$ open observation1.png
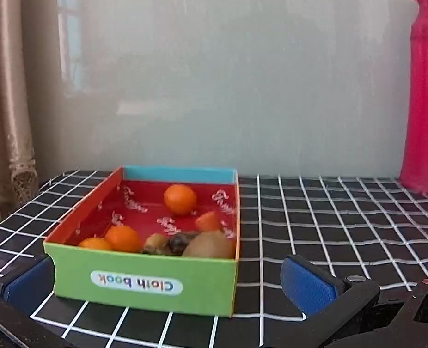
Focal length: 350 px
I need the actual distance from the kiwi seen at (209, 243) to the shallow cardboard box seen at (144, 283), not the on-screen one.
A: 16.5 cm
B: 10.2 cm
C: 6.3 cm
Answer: C
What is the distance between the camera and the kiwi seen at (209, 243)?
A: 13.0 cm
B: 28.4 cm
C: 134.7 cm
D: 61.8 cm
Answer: B
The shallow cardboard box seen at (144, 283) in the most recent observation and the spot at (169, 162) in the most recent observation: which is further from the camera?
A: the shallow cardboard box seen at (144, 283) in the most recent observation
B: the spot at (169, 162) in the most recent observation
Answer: B
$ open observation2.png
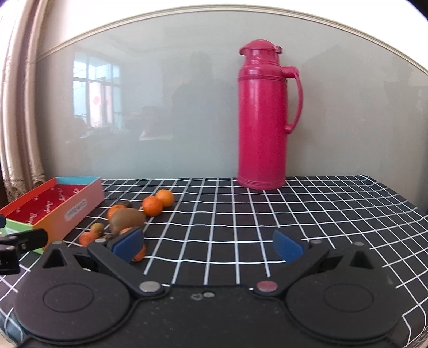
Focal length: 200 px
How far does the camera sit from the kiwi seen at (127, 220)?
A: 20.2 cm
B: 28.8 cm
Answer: B
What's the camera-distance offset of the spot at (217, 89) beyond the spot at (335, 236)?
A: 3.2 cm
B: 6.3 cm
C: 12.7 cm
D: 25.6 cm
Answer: D
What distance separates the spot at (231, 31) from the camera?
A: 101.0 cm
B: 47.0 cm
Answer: B
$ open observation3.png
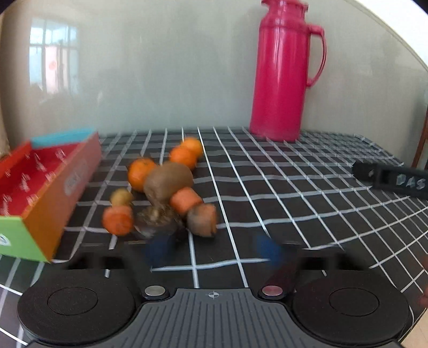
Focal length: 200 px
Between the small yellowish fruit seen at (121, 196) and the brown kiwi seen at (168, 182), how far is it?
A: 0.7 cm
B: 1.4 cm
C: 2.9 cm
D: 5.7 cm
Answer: D
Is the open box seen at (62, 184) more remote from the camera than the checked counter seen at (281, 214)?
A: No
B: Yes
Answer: A
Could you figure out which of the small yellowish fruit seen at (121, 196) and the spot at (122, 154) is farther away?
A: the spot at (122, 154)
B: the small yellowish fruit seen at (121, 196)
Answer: A
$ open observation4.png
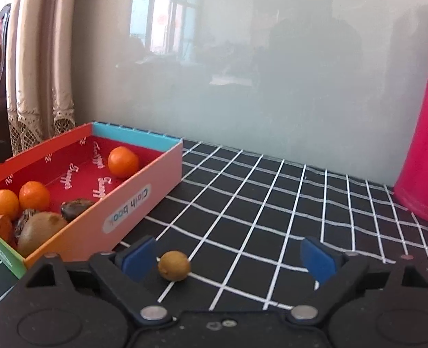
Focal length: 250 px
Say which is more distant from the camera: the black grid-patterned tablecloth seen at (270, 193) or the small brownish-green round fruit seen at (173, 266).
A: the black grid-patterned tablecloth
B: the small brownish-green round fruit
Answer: A
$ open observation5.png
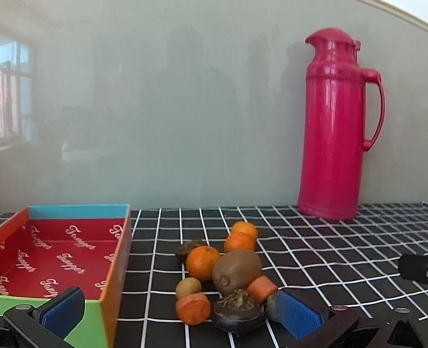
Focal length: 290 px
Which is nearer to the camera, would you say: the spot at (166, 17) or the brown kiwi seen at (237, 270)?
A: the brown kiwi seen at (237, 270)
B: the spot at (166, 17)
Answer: A
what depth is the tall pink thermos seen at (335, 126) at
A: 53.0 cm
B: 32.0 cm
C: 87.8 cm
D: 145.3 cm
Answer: A
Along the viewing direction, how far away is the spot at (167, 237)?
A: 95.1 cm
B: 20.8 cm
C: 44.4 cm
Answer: C
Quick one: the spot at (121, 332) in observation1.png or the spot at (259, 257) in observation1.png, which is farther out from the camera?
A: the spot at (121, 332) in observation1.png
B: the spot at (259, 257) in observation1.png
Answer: B
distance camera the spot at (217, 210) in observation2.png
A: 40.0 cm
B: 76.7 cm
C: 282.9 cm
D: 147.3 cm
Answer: A
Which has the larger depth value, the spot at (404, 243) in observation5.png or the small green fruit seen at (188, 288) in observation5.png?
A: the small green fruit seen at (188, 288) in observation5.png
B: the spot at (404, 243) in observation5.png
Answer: B
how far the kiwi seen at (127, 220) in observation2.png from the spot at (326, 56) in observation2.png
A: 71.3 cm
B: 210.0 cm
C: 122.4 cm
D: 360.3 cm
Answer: A
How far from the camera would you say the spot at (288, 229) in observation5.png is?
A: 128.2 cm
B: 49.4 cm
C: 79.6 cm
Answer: B
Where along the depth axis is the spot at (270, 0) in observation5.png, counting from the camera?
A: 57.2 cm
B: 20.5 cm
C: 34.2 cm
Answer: A
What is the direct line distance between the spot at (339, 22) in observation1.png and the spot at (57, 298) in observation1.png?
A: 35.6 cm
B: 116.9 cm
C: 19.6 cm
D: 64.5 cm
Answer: D
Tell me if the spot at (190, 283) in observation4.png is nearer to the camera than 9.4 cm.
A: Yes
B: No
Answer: B
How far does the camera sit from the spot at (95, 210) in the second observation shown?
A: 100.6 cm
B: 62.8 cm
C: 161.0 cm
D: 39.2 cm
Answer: D
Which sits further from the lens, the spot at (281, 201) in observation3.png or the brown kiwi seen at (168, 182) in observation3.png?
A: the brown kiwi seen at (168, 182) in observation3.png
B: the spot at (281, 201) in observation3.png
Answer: B
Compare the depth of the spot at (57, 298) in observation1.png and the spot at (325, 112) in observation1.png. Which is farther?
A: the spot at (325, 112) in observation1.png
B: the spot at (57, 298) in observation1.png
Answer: A
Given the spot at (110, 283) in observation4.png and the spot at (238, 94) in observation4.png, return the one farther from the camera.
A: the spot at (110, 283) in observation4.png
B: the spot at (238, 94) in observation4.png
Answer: B
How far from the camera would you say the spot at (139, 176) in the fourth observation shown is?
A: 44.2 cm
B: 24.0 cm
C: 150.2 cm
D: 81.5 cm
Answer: B
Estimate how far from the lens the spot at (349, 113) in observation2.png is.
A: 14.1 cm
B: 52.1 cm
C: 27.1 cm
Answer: B
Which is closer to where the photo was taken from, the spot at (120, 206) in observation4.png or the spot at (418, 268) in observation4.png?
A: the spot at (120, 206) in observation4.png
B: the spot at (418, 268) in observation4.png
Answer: B
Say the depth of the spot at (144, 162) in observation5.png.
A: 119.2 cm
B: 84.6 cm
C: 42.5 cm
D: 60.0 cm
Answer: D
